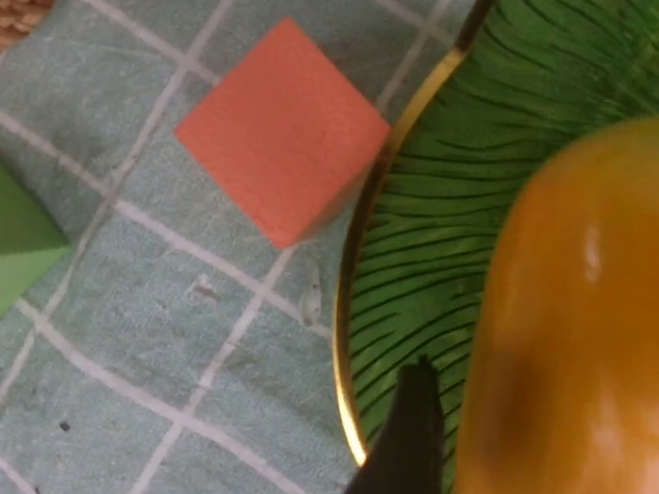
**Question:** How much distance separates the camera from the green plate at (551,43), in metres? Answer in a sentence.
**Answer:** Relative to the camera, the green plate at (551,43) sits at a depth of 0.156 metres.

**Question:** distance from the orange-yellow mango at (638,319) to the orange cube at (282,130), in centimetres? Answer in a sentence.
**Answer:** The actual distance between the orange-yellow mango at (638,319) and the orange cube at (282,130) is close to 8.2 centimetres.

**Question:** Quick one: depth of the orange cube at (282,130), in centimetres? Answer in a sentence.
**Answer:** Along the camera's viewing axis, the orange cube at (282,130) is 15.6 centimetres out.

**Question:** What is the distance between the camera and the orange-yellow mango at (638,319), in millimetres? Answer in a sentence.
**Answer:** The z-distance from the camera to the orange-yellow mango at (638,319) is 118 millimetres.

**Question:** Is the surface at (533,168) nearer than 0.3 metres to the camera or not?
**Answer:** Yes

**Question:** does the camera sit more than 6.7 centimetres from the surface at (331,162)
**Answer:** Yes

